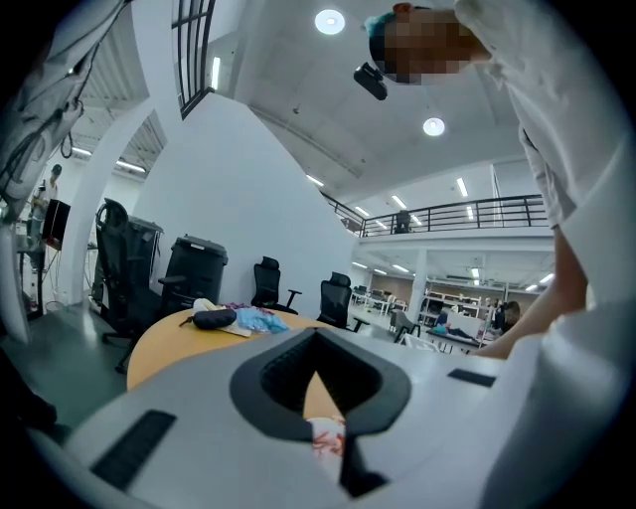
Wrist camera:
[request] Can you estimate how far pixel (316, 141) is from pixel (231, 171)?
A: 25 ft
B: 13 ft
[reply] B: 13 ft
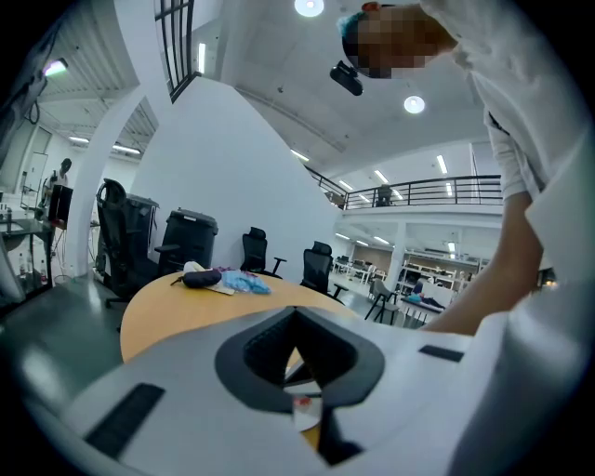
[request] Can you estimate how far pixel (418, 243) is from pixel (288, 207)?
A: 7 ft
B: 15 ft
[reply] B: 15 ft
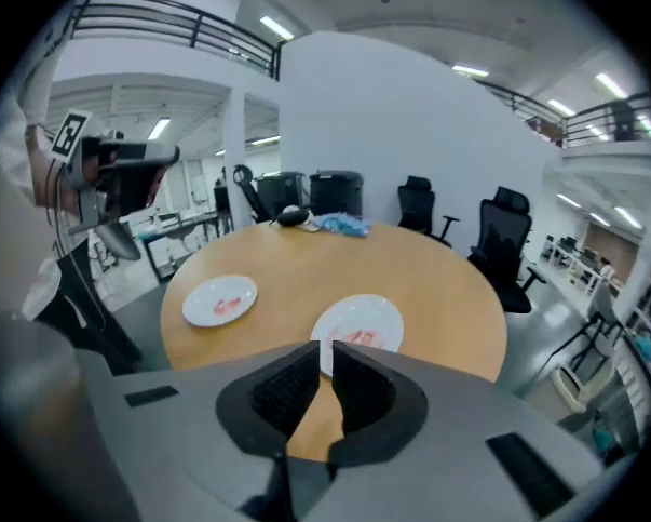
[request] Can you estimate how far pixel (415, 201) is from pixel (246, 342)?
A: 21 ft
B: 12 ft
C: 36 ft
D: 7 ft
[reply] D: 7 ft
